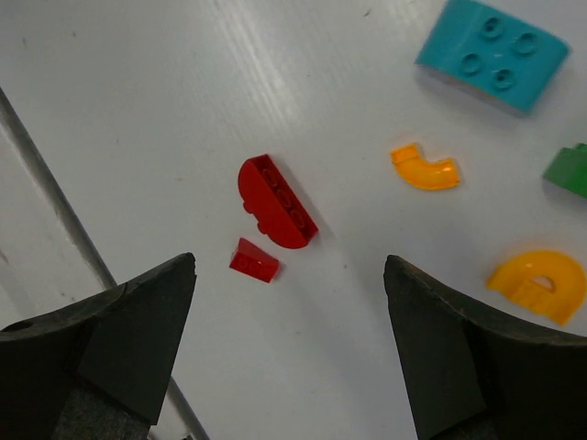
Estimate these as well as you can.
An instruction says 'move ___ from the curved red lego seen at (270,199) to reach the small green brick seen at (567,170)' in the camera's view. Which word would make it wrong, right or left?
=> Left.
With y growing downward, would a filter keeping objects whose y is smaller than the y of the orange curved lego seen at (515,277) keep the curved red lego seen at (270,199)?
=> Yes.
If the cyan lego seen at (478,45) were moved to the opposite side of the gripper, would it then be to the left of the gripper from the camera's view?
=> Yes.
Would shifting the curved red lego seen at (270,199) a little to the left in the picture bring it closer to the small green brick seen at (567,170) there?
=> No.
